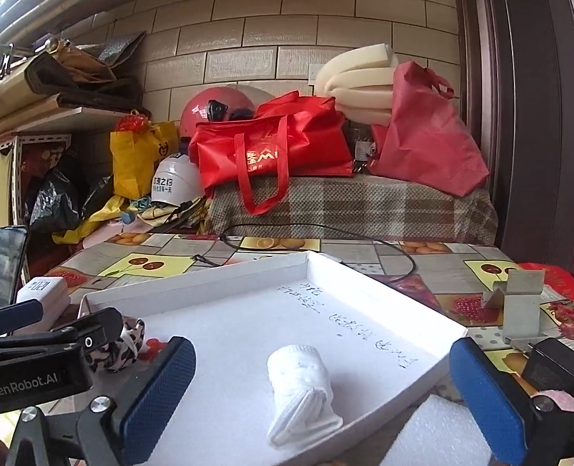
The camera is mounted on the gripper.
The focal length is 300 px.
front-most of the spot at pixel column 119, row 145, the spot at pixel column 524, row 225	spot at pixel column 524, row 225
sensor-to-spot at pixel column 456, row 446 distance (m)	0.105
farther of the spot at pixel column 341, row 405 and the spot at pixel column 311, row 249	spot at pixel column 311, row 249
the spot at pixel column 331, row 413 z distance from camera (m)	0.163
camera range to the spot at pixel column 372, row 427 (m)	0.165
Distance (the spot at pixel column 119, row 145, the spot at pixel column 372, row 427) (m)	0.946
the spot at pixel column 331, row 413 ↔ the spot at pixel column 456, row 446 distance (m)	0.081
